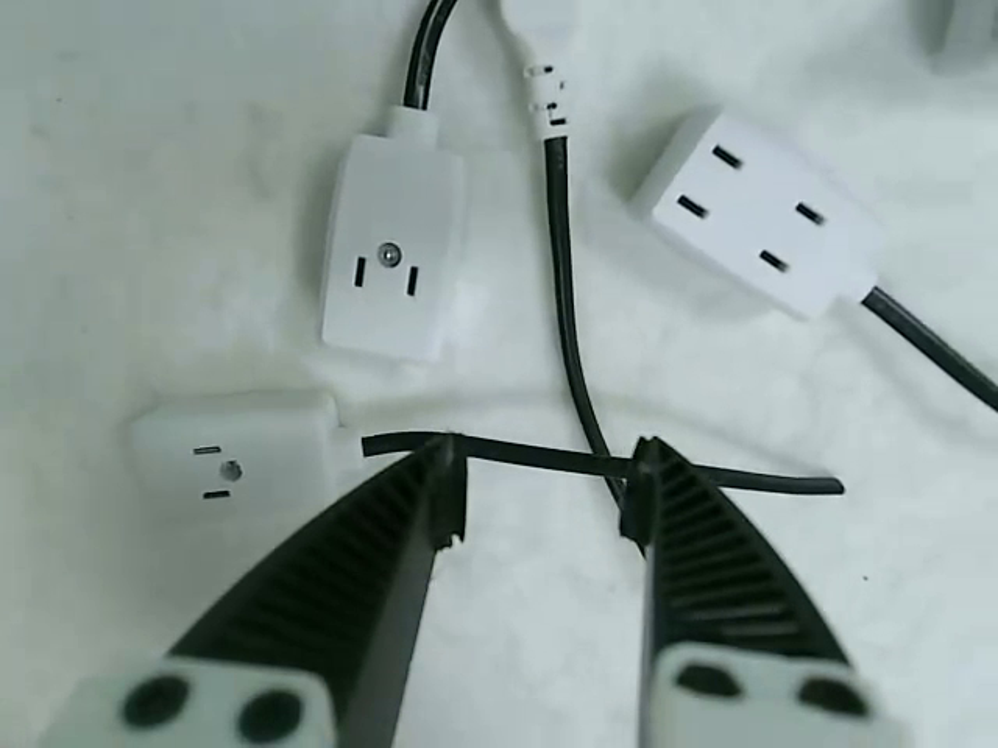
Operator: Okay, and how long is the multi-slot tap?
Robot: The object referred to as the multi-slot tap is roughly 0.057 m long.
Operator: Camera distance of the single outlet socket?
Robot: The single outlet socket lies at roughly 0.160 m from the camera.
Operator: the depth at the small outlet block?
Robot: The depth of the small outlet block is 0.175 m.
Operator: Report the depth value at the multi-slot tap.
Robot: The distance from the camera to the multi-slot tap is 0.152 m.
